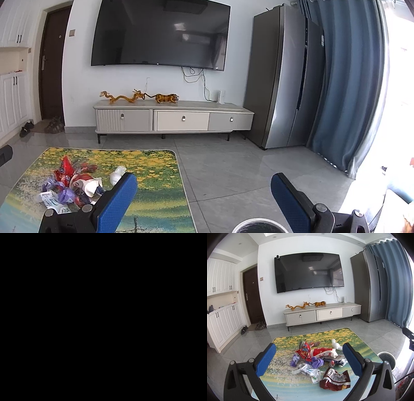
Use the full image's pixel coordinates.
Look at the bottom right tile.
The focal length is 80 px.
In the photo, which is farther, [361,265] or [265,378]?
[361,265]

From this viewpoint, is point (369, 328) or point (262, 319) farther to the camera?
point (262, 319)

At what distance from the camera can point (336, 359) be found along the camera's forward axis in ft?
0.94

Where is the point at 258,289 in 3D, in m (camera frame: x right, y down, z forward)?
(-1.603, -0.953, 1.998)

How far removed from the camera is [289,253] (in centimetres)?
131.7

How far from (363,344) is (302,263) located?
5.805 ft

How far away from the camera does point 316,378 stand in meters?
0.24

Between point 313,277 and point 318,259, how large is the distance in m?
0.49

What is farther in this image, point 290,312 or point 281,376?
point 290,312

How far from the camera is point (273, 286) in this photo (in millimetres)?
1544

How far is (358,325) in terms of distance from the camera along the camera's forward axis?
1.48 meters

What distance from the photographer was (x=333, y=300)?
1840 mm

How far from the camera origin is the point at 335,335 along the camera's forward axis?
52.2cm

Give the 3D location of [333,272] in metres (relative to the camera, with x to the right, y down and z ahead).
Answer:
(0.545, -1.098, 1.527)

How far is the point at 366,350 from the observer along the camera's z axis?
12.66 inches

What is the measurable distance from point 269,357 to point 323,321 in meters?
1.85

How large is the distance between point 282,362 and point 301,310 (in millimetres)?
1272
